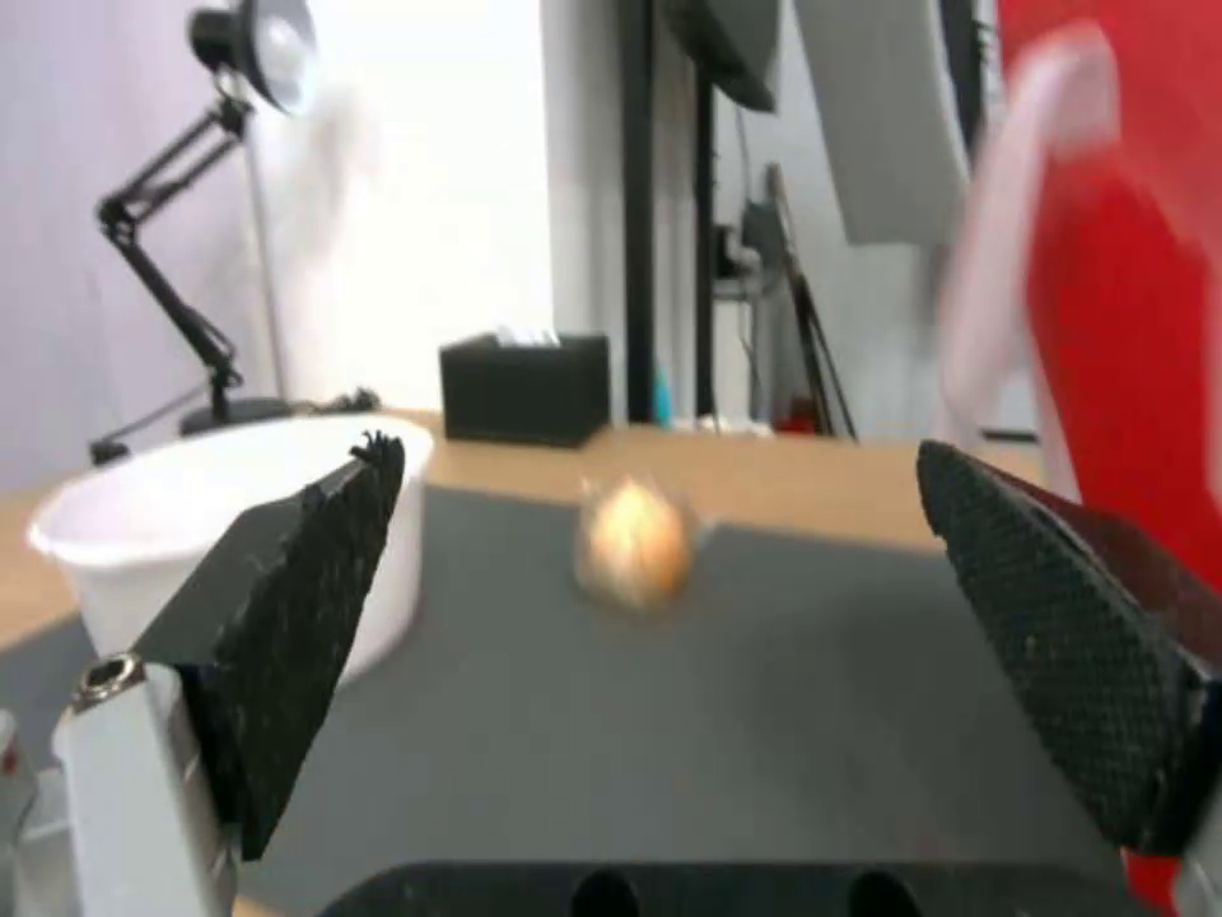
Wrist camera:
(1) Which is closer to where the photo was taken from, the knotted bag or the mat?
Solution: the mat
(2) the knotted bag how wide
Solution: 3.5 inches
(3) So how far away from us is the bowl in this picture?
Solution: 18.7 inches
